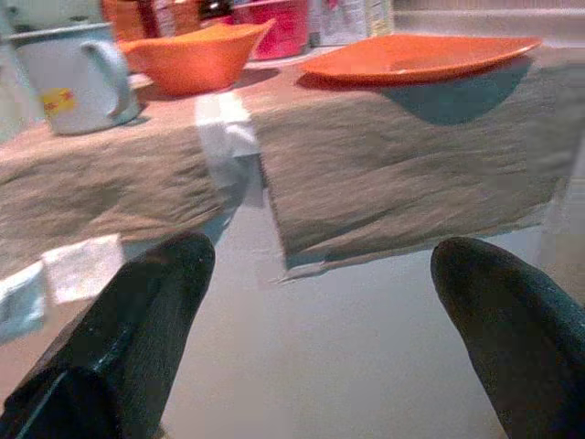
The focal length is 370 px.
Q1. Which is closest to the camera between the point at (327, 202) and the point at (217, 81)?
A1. the point at (327, 202)

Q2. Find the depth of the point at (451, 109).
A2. 33.4 centimetres

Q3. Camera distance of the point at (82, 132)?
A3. 31.8 centimetres

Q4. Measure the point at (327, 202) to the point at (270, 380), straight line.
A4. 30.5 centimetres

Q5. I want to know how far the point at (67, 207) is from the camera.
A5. 32.1 centimetres

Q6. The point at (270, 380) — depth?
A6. 52.3 centimetres

